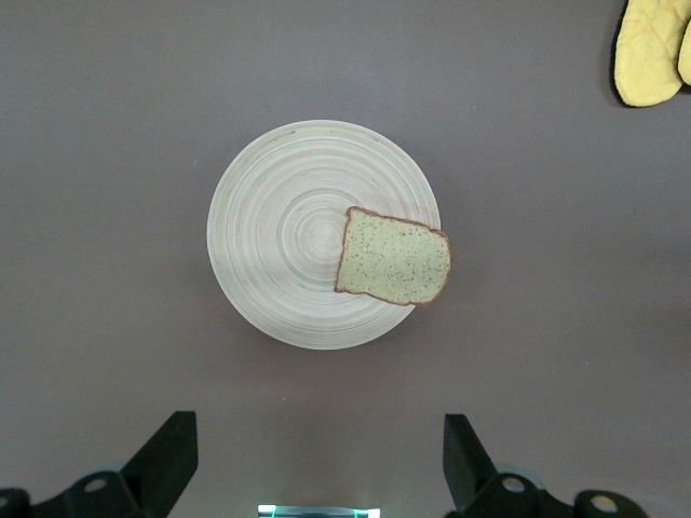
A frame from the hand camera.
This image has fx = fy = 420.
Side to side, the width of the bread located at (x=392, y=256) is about 14.0 centimetres.
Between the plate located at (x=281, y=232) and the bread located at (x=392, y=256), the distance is 15.2 centimetres.
